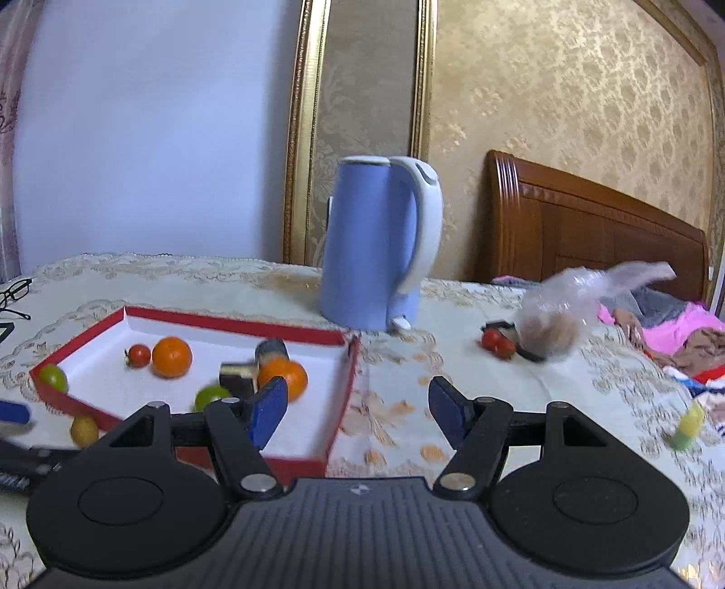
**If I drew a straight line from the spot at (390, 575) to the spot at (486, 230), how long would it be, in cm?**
113.3

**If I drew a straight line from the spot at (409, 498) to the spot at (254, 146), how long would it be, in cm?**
108.2

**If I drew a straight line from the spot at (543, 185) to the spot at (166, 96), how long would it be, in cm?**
130.4

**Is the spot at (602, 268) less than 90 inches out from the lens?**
yes

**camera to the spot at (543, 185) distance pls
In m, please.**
0.996

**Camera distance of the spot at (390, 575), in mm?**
36

